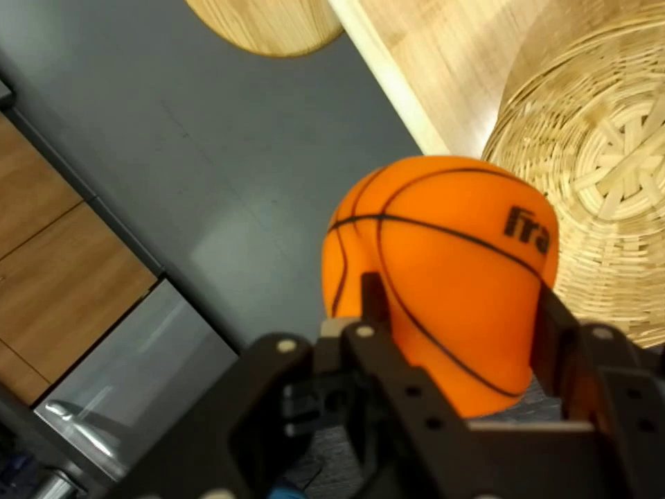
| pixel (66,299) depth | 2.2 meters |
| pixel (50,459) depth from viewpoint | 2.1 meters |
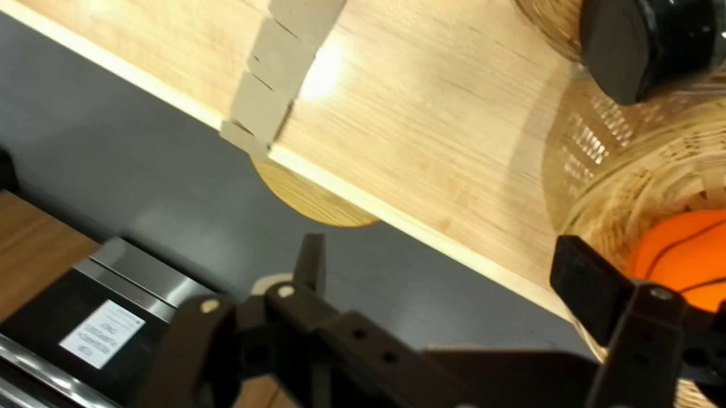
| pixel (85,171) depth | 2.2 meters |
| pixel (511,248) depth from viewpoint | 0.3 meters |
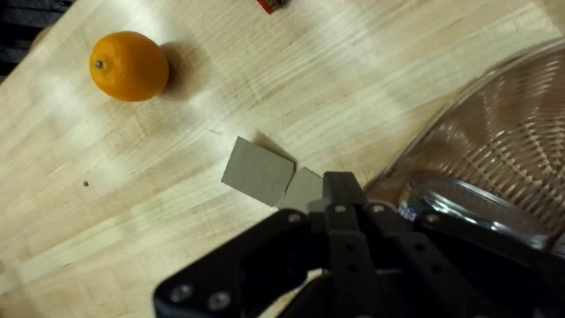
| pixel (515,180) depth | 0.2 meters |
| pixel (101,262) depth from viewpoint | 0.4 meters |
